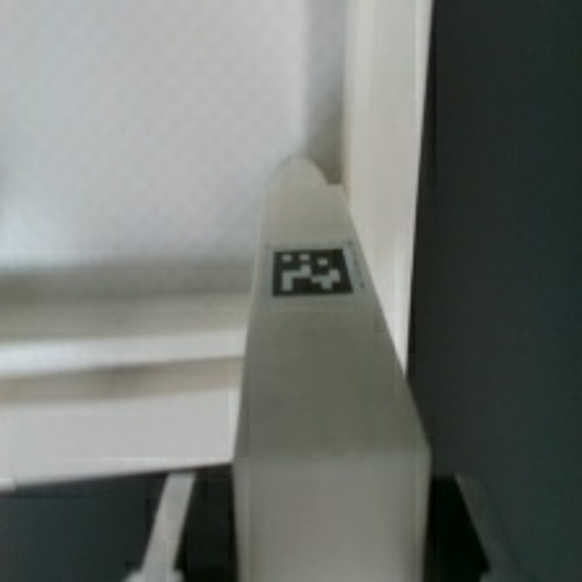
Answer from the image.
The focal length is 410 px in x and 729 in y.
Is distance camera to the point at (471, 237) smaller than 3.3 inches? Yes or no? No.
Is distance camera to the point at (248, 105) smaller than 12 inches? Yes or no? Yes.
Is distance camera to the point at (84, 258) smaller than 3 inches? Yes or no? No.
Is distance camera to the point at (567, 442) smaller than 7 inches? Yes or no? No.
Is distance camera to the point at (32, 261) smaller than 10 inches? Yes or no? Yes.
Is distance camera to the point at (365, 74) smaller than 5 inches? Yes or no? No.
